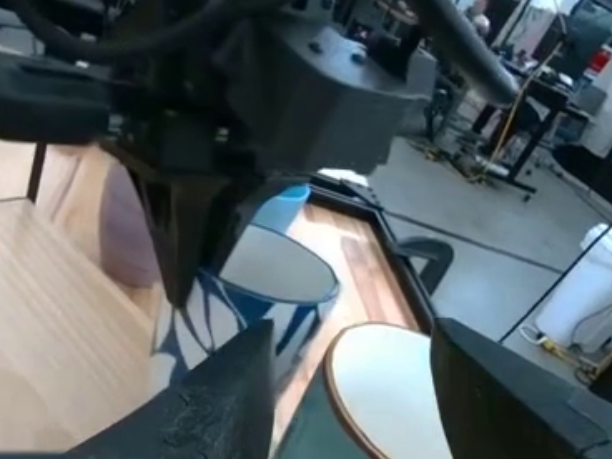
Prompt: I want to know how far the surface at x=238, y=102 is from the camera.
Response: 20.0 cm

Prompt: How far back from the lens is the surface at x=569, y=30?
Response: 475.4 cm

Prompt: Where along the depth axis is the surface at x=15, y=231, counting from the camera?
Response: 38.8 cm

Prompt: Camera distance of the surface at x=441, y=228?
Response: 336.0 cm

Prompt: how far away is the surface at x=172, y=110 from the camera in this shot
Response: 20.9 cm

